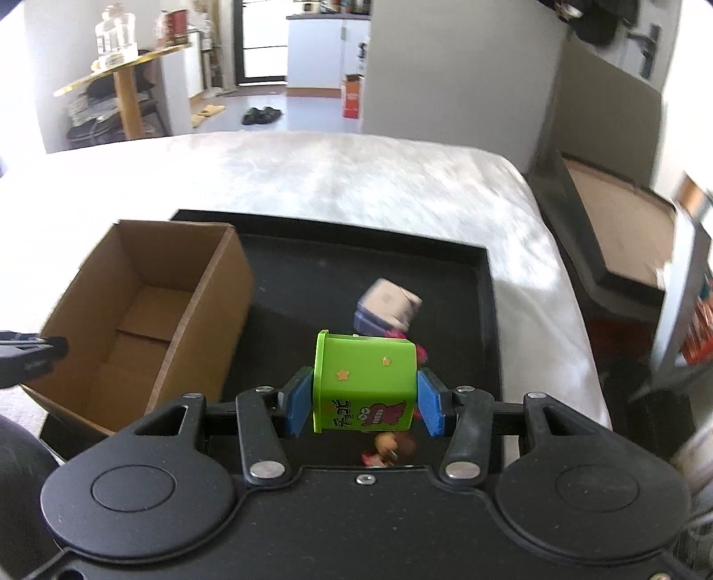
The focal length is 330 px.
Work out how far the point at x=258, y=87 is from the camera's viewpoint. Answer in a sentence. The range from the camera to the point at x=258, y=87 is 249.9 centimeters.
Not the pixel distance, the real one: how far is the point at x=258, y=87 from the point at x=170, y=275? Answer in a sentence. The direct distance between the point at x=258, y=87 and the point at x=170, y=275 works out to 300.1 centimeters.
So how far away from us is the point at x=590, y=193 in this picture? Answer in a sentence. The point at x=590, y=193 has a depth from the camera of 49.1 centimeters.
